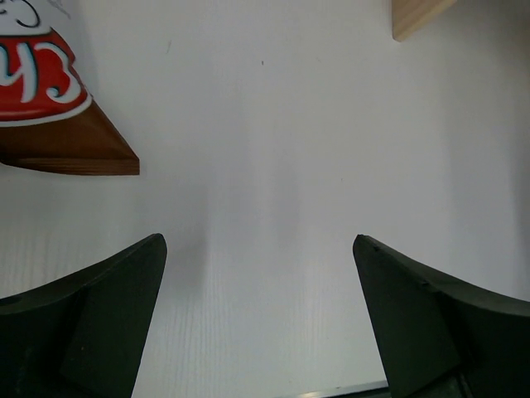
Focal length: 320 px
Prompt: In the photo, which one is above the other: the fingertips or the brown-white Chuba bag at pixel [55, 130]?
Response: In the photo, the brown-white Chuba bag at pixel [55, 130] is above the fingertips.

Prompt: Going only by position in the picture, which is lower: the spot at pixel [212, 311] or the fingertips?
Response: The spot at pixel [212, 311] is lower in the picture.

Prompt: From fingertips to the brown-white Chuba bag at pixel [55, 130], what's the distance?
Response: I'd put it at 15.4 cm.

